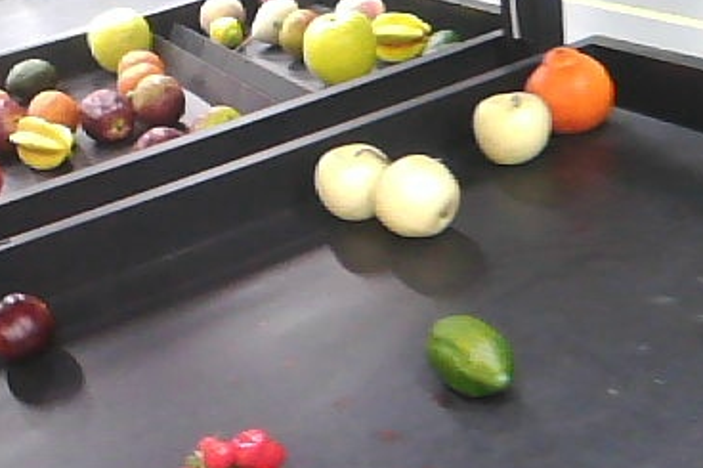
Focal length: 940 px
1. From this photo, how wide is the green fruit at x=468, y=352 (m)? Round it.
Around 0.07 m across.
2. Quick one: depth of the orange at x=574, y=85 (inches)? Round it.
Around 42 in.
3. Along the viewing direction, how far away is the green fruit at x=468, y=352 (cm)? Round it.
That's 70 cm.
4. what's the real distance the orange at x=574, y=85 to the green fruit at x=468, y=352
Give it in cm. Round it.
Roughly 49 cm.
